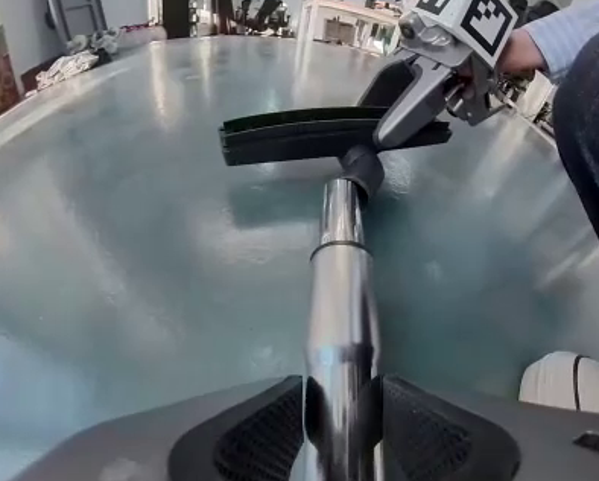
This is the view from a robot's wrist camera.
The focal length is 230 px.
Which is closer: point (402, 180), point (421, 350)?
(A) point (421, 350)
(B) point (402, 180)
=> A
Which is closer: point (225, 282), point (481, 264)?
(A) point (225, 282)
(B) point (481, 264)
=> A
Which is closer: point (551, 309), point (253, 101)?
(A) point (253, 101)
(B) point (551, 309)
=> B
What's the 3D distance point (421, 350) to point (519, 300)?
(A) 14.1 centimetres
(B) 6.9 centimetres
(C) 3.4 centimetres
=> A
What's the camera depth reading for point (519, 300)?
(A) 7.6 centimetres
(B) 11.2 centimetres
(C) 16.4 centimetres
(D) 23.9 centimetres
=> C
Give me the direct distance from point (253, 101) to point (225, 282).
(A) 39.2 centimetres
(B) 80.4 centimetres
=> A
